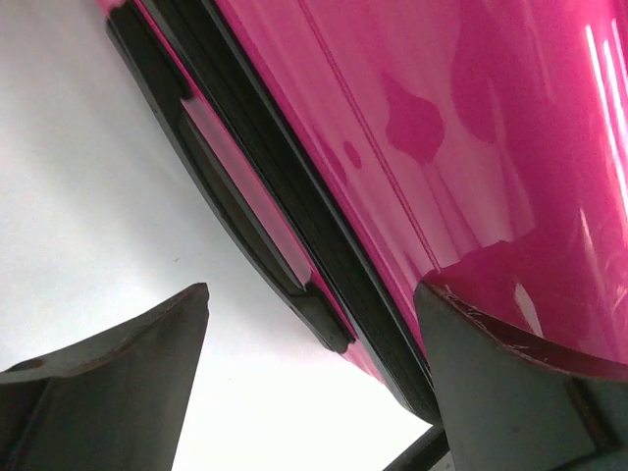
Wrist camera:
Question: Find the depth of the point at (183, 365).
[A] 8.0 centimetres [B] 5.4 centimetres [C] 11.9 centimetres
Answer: [C] 11.9 centimetres

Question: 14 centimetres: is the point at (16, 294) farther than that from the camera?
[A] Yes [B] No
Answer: [A] Yes

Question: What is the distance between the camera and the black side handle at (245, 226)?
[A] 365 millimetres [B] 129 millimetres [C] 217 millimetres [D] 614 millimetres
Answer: [C] 217 millimetres

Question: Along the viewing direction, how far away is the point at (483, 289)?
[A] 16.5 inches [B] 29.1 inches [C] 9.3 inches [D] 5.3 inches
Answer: [D] 5.3 inches

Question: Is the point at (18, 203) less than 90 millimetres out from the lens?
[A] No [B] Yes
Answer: [A] No

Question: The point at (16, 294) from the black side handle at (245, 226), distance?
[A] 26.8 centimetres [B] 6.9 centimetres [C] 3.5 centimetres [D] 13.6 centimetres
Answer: [D] 13.6 centimetres

